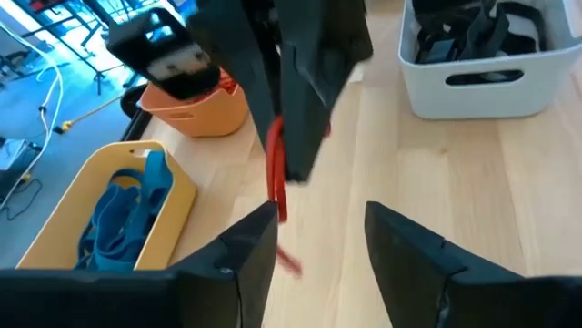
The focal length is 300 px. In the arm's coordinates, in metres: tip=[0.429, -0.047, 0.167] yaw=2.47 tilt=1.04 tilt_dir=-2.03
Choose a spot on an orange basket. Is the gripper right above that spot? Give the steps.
Orange basket: pixel (209, 115)
Going straight down, the gripper lands at: (381, 312)
Offset right in the picture ≈ -0.170 m
Offset up in the picture ≈ 0.237 m
Picture right, in the arm's axes = (cos(yaw), sin(yaw)) = (cos(2.47), sin(2.47)) = (-0.783, 0.622)
Picture up, in the arm's axes = (-sin(yaw), cos(yaw)) = (-0.622, -0.783)
Move = offset right × picture right + offset up × picture up = -0.170 × (-0.783, 0.622) + 0.237 × (-0.622, -0.783) = (-0.014, -0.291) m
Goal = tip + move = (0.429, -0.047) + (-0.014, -0.291) = (0.415, -0.338) m
Distance to move = √((-0.014)² + (-0.291)²) = 0.291 m
Lined up (within 0.02 m)? 0.291 ≥ 0.02, so no
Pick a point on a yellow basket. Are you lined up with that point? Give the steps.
Yellow basket: pixel (51, 253)
Going straight down, the gripper lands at: (381, 312)
Offset right in the picture ≈ -0.354 m
Offset up in the picture ≈ 0.075 m
Picture right, in the arm's axes = (cos(yaw), sin(yaw)) = (cos(2.47), sin(2.47)) = (-0.783, 0.622)
Picture up, in the arm's axes = (-sin(yaw), cos(yaw)) = (-0.622, -0.783)
Move = offset right × picture right + offset up × picture up = -0.354 × (-0.783, 0.622) + 0.075 × (-0.622, -0.783) = (0.231, -0.279) m
Goal = tip + move = (0.429, -0.047) + (0.231, -0.279) = (0.660, -0.326) m
Distance to move = √(0.231² + (-0.279)²) = 0.362 m
Lined up (within 0.02 m)? 0.362 ≥ 0.02, so no
